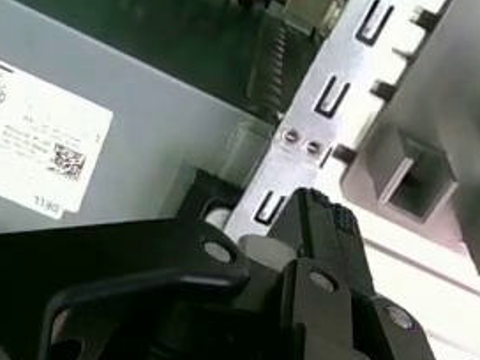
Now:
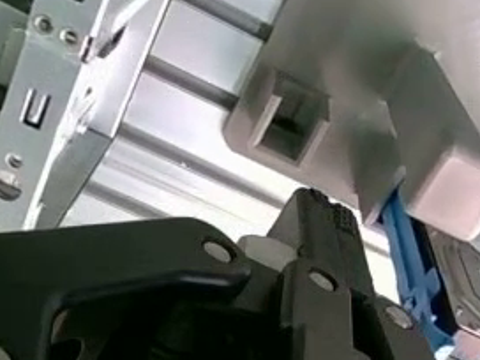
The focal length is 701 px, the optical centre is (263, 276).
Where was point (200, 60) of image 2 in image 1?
hidden
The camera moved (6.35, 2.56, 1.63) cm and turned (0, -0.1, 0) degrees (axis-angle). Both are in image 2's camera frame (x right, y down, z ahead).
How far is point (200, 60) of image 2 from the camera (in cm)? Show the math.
In image 1: hidden, so can't triangulate
Depth by eye ~ 35.2 cm
